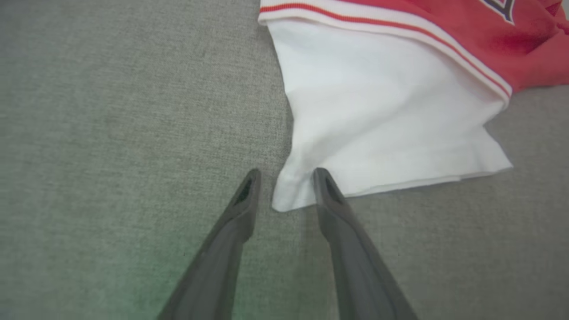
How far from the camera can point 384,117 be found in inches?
4.57

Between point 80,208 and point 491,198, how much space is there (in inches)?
8.04

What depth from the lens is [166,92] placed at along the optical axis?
106 millimetres

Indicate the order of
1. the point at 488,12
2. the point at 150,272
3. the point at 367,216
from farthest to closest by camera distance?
the point at 488,12, the point at 367,216, the point at 150,272

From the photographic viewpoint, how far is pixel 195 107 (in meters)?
0.106

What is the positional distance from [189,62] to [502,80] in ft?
0.608

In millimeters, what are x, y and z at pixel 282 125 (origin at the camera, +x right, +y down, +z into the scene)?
(-1, -23, 112)

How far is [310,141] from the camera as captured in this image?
0.107 m

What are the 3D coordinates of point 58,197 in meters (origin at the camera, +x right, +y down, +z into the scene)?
(-0.094, 0.011, 0.084)

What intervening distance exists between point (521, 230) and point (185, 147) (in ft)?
0.616

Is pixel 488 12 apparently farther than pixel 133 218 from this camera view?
Yes

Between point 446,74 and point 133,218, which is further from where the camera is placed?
point 446,74

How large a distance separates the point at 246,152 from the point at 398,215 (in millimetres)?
82

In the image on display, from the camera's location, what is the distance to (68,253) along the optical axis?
79mm

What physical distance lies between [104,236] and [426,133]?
0.163 m

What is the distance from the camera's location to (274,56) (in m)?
0.127

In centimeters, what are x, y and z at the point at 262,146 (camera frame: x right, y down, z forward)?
(-1.1, -1.2, 10.6)

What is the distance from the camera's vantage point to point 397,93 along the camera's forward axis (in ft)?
0.384

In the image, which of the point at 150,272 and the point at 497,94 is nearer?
the point at 150,272

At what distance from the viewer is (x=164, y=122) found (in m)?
0.101

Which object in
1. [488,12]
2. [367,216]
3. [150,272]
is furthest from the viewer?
[488,12]

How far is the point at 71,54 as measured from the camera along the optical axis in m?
0.104

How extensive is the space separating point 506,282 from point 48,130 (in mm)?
236
